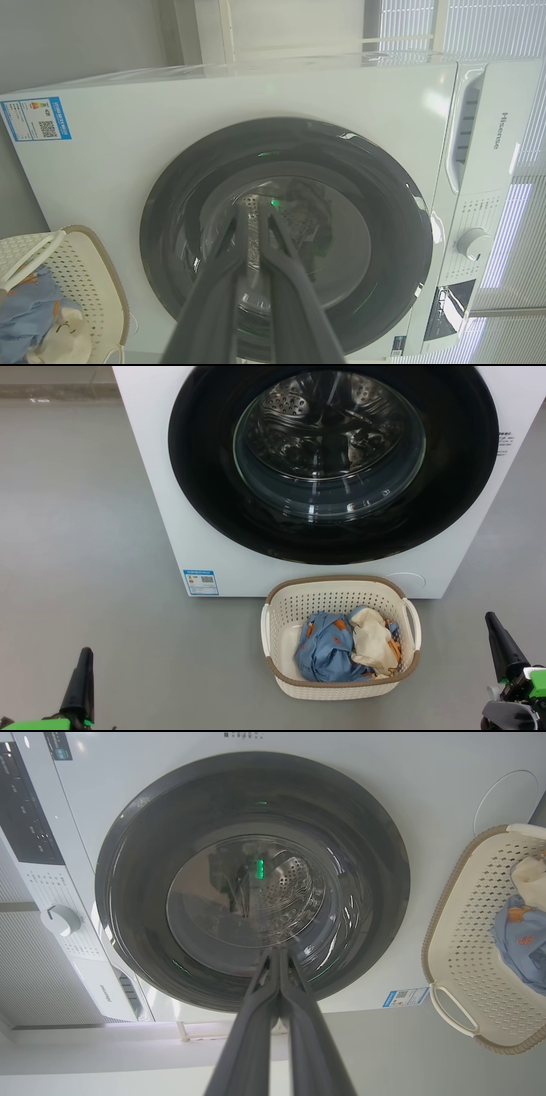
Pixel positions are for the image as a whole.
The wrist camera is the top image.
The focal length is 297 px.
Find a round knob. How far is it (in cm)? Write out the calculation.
Location: (474, 245)
Opposite edges: (465, 255), (484, 232)
Apparent span = sqrt((484 - 465)^2 + (255 - 232)^2) = 30 px
True span ≈ 5.0 cm
Distance from the camera = focal length * true span / apparent span = 297 * 5.0 / 30 = 49.5 cm
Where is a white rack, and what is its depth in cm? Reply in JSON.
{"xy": [442, 3], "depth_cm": 93.1}
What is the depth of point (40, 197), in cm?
50.2
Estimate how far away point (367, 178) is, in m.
0.421
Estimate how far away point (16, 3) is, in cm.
49.9
